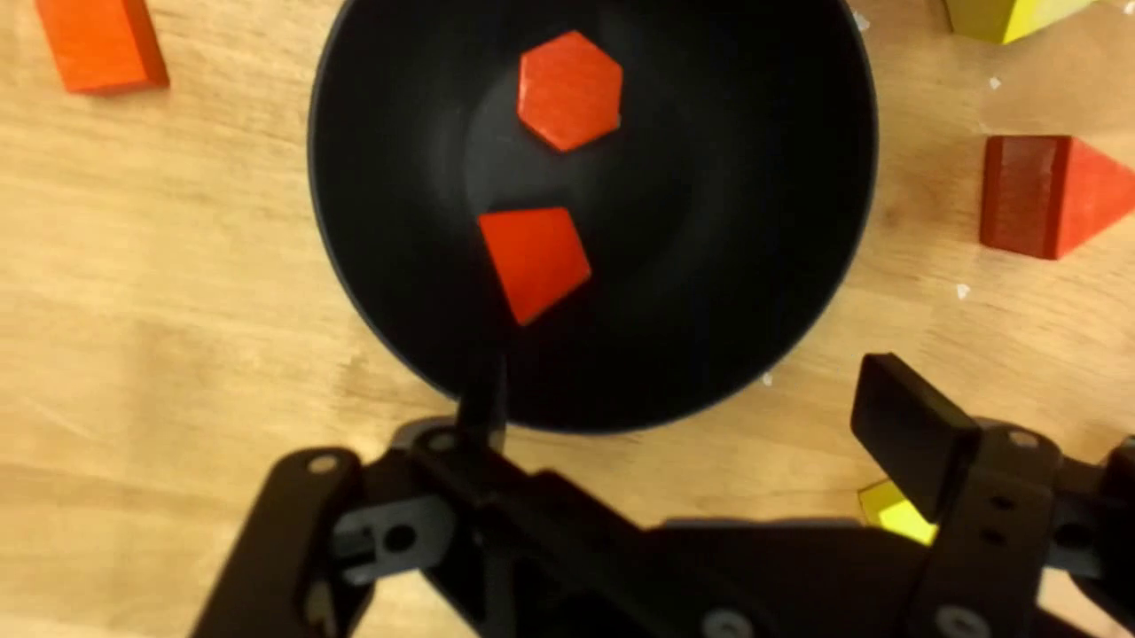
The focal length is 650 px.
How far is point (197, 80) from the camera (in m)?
0.243
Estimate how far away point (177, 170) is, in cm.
25.0
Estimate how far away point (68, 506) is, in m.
0.283
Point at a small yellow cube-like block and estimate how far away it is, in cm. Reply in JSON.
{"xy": [884, 512], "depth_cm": 29.2}
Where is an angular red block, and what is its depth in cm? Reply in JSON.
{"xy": [534, 242], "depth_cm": 25.7}
